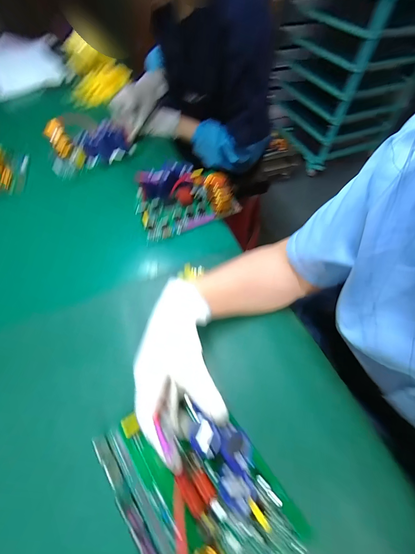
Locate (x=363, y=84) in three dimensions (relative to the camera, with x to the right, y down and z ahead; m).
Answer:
(0.817, -1.009, 1.260)

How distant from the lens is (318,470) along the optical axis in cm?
26.6

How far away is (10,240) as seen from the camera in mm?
505

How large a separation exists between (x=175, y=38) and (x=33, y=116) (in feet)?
2.117

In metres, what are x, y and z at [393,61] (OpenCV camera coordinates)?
(0.964, -1.115, 1.244)

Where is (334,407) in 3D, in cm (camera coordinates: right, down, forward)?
(16.6, 17.0, 31.3)

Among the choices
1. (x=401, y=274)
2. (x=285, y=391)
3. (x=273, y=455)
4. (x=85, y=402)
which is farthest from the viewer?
(x=85, y=402)

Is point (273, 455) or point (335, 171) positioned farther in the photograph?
point (335, 171)

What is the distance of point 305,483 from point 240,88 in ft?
2.280

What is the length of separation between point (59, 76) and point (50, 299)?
0.752 meters

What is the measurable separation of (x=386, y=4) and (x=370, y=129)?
0.552 meters

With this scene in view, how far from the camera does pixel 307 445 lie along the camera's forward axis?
0.286 m

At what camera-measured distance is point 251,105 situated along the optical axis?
1.827 ft

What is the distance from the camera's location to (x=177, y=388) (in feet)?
0.775

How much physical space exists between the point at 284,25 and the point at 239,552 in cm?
216.6

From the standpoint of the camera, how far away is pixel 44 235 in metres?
0.529

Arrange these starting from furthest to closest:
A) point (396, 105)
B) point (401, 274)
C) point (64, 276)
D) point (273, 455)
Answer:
point (396, 105)
point (64, 276)
point (273, 455)
point (401, 274)

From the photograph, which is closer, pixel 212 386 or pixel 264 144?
pixel 212 386

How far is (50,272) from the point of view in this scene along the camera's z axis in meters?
0.537

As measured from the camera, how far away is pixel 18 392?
44.3cm

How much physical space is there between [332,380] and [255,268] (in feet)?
0.617

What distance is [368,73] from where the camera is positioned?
1215mm

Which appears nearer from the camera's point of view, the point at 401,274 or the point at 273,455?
the point at 401,274
